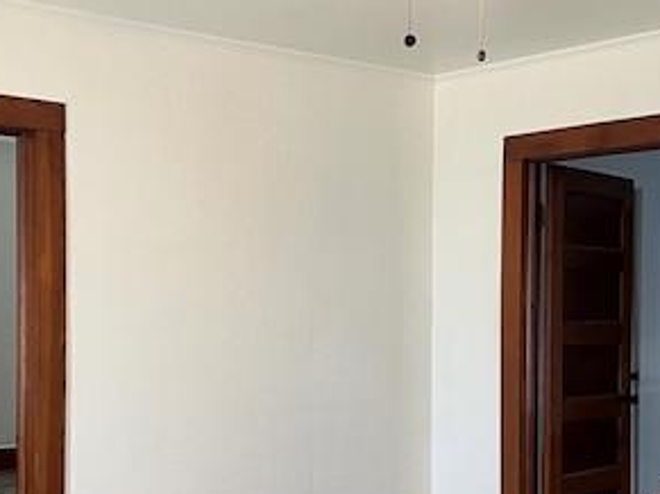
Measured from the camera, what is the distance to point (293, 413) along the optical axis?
473 centimetres

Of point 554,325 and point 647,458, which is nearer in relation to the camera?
point 554,325

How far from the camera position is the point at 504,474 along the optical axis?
4935mm

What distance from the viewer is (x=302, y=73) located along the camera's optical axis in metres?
4.82

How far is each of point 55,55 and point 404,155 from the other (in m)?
1.83

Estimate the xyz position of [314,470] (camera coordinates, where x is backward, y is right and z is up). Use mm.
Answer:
(-4794, -72, -1008)

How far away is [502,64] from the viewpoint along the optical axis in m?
4.97

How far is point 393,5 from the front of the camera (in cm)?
398

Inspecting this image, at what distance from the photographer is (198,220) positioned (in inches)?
174

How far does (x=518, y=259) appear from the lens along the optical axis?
491 cm

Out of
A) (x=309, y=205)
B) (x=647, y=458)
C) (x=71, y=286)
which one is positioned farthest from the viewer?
(x=647, y=458)

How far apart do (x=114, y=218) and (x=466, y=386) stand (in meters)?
1.94

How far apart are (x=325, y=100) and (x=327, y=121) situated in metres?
0.09

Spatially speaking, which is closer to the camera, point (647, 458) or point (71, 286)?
point (71, 286)

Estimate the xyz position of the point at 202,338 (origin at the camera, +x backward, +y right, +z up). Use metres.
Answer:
(-4.42, -0.52, -0.38)

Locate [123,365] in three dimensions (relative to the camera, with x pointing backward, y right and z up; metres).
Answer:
(-4.18, -0.81, -0.47)

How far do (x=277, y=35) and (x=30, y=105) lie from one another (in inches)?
42.1

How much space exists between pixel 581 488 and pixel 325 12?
8.61 feet

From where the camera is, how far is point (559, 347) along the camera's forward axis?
497 cm

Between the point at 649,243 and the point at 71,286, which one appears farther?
the point at 649,243

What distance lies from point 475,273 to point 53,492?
2.23 m

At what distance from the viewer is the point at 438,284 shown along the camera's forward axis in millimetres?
5287

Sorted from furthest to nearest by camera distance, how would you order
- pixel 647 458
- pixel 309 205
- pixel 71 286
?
pixel 647 458, pixel 309 205, pixel 71 286
